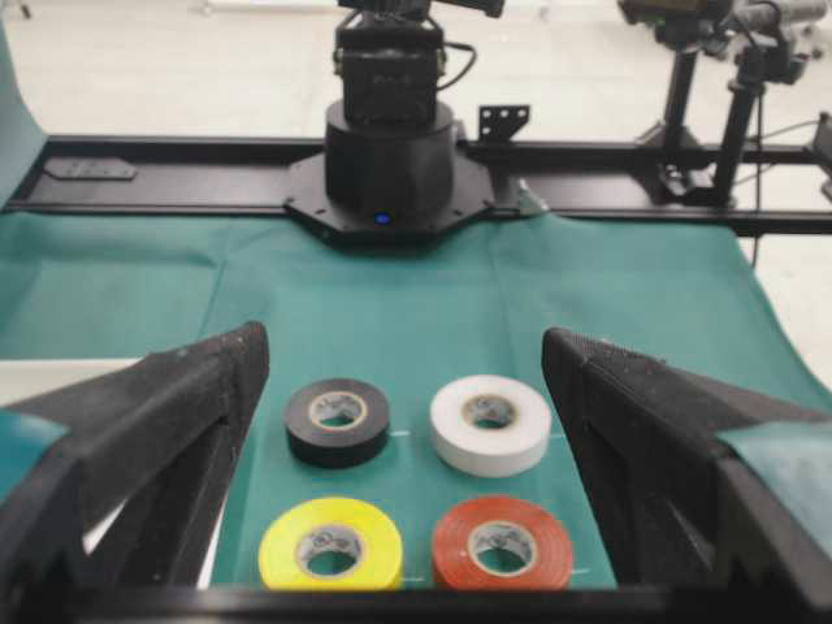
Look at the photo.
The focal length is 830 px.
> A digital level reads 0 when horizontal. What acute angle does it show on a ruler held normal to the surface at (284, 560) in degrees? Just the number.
83
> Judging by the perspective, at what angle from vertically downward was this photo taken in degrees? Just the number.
57
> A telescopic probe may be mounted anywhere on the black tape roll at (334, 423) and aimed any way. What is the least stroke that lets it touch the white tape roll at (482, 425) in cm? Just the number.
2.7
